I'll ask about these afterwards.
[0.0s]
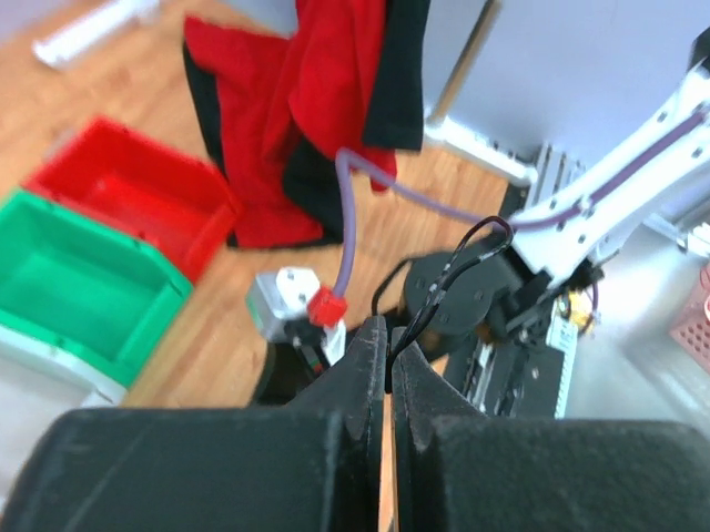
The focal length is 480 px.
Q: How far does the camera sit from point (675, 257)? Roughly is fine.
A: about 31 inches
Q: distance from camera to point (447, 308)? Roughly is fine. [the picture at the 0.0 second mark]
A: about 12 inches
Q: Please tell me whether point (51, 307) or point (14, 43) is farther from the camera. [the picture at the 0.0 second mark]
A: point (14, 43)
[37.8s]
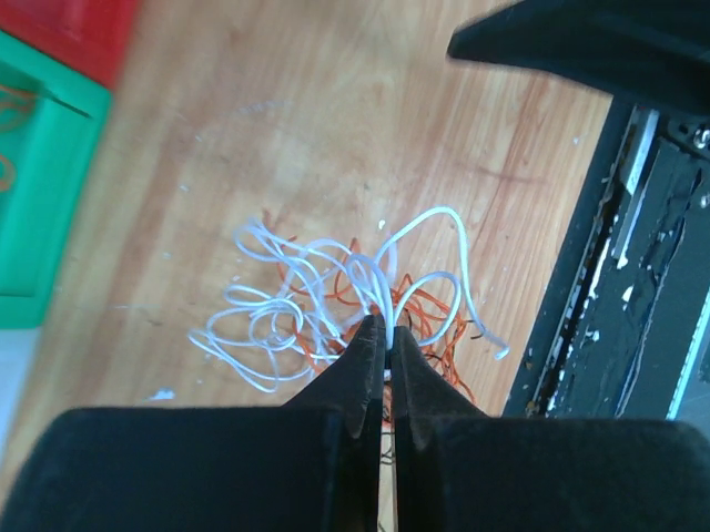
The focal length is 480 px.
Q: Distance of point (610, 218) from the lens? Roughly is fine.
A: about 14 inches
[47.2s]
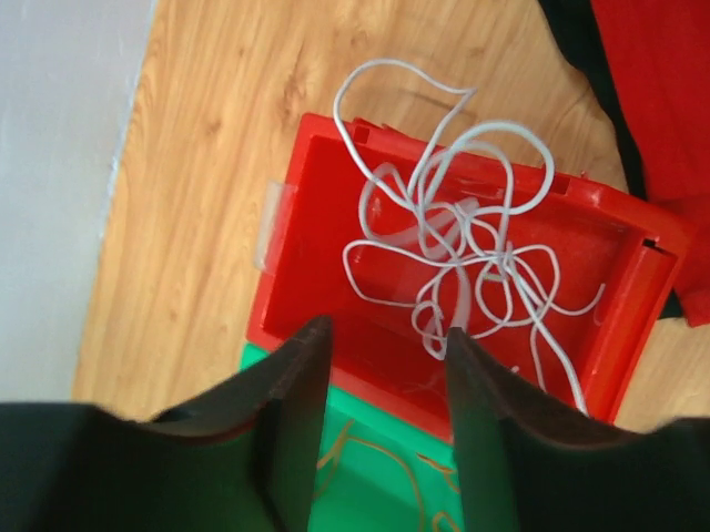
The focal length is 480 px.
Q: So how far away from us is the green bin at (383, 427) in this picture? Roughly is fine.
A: about 9 inches
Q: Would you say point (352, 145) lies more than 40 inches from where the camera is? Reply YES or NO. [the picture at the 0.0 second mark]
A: NO
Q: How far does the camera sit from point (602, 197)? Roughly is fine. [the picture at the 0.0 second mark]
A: about 13 inches
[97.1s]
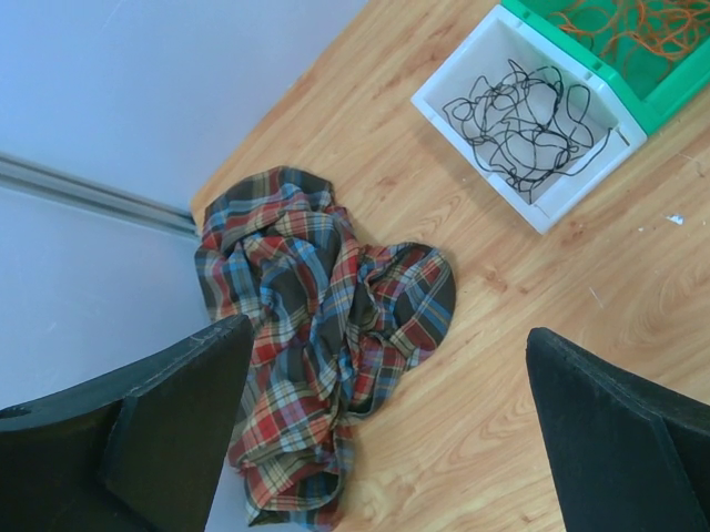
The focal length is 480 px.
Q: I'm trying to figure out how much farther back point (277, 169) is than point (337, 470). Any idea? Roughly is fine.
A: about 6 inches
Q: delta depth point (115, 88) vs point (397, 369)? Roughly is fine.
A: about 4 inches
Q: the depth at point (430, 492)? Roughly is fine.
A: about 19 inches
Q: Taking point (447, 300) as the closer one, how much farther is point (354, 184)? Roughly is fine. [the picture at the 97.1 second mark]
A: about 4 inches
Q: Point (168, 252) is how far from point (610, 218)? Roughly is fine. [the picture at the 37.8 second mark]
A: about 13 inches
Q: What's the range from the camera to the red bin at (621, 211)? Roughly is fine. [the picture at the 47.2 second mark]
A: about 7 inches
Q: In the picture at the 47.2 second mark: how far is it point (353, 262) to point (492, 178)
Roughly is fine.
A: about 5 inches
